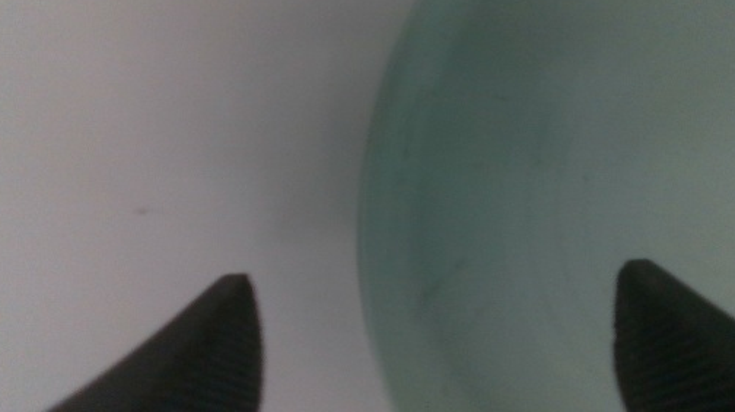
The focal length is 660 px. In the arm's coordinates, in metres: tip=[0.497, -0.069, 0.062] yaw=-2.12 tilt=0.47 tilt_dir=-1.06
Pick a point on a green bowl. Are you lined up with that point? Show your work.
Green bowl: at (633, 105)
Going straight down, the gripper lands at: (408, 280)
Gap right in the image ≈ 0.059 m
Gap up in the image ≈ 0.040 m
Image right, in the arm's axes = (cos(yaw), sin(yaw)) = (cos(-2.12), sin(-2.12)) = (-0.522, -0.853)
Image up, in the arm's axes = (-sin(yaw), cos(yaw)) = (0.853, -0.522)
Move = gap right * image right + gap up * image up = 0.059 * (-0.522, -0.853) + 0.040 * (0.853, -0.522) = (0.003, -0.071) m
Target = tip + move = (0.497, -0.069) + (0.003, -0.071) = (0.500, -0.140) m
Distance to move = sqrt(0.003^2 + (-0.071)^2) = 0.071 m
Lined up (within 0.02 m)? 0.071 >= 0.02, so no
